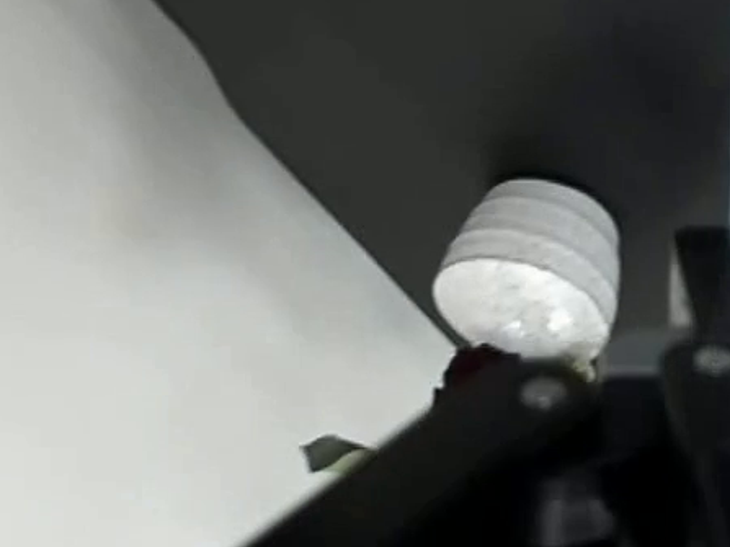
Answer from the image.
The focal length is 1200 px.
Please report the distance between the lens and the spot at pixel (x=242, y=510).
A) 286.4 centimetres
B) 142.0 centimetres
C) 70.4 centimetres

C) 70.4 centimetres

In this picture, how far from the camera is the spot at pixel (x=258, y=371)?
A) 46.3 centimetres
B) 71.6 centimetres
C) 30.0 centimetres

B) 71.6 centimetres

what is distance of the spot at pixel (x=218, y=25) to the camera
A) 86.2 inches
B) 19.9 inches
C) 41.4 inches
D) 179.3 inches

B) 19.9 inches

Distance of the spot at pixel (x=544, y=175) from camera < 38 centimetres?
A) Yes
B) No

B) No

